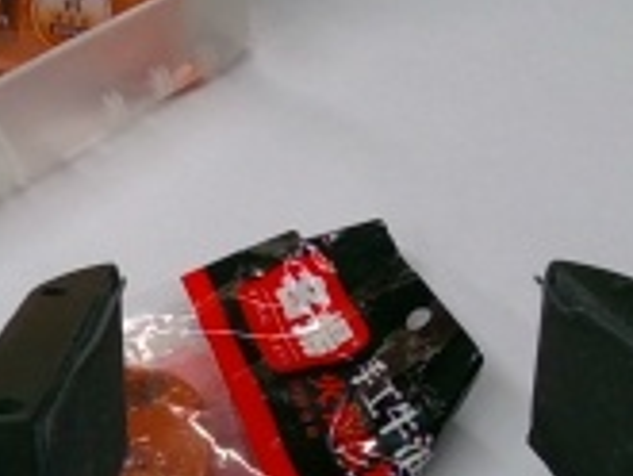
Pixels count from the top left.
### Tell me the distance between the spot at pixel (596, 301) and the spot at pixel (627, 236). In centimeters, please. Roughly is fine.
About 20 centimeters

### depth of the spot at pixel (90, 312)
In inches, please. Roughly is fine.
About 3 inches

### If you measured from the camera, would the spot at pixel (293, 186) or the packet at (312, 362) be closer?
The packet at (312, 362)

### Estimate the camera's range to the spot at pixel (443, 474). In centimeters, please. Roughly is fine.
About 23 centimeters

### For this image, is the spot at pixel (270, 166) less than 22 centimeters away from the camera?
No

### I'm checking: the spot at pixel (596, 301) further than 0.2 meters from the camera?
No

